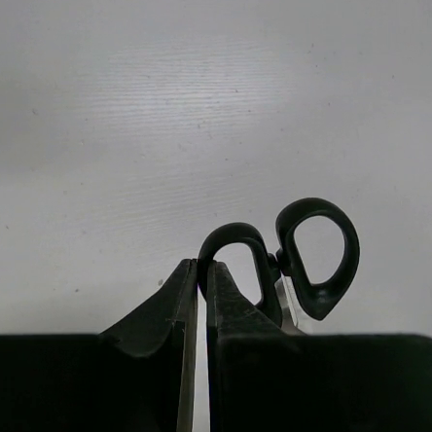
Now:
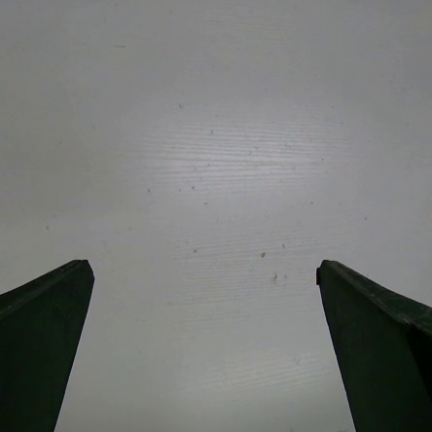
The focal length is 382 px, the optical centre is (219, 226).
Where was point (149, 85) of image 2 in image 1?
out of view
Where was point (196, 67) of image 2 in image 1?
[49, 55]
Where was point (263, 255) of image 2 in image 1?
[160, 282]
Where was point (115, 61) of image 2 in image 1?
out of view
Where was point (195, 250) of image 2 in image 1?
[75, 289]
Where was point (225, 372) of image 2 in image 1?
hidden
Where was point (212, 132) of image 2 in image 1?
[81, 142]
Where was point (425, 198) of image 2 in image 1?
[349, 189]
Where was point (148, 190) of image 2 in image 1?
[5, 226]
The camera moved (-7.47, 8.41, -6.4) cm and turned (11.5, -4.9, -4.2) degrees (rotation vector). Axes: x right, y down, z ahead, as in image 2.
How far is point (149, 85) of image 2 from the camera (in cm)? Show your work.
In image 1: out of view, so can't triangulate
Estimated depth ≈ 37.8 cm
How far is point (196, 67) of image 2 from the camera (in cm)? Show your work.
In image 1: (49, 55)
Lens distortion: small
Without the rotation = (49, 55) rotated by (-11.5, 4.9, 4.2) degrees = (105, 135)
Parallax in x = 105 − 196 = -91 px
Pixels from centre = 105 − 219 = -114 px
Depth = (focal length × move right − pixels from centre × move ahead) / parallax = (382 × (-7.47) − (-114) × (-6.4)) / (-91) = (-2853.54 − 729.6) / (-91) = -3583.14 / (-91) = 39.4 cm
